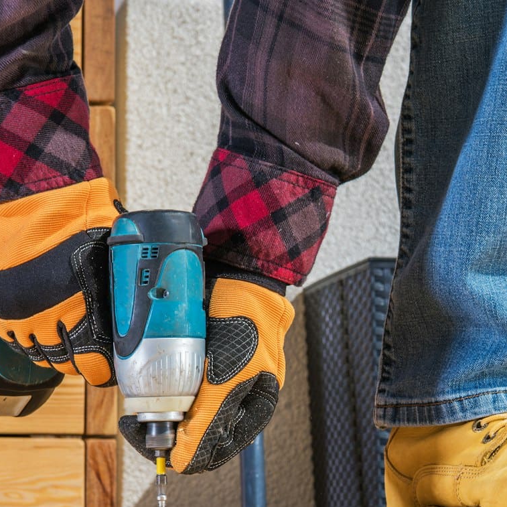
3 meters — is the orange and black work glove at <51, 276> closer than that to the camera? yes
0.7 meters — is the teal power drill at <135, 318> closer than that to the camera? no
0.9 meters — is pixel <321, 54> closer than that to the camera? no
0.79 meters — is pixel <478, 445> closer than that to the camera? no
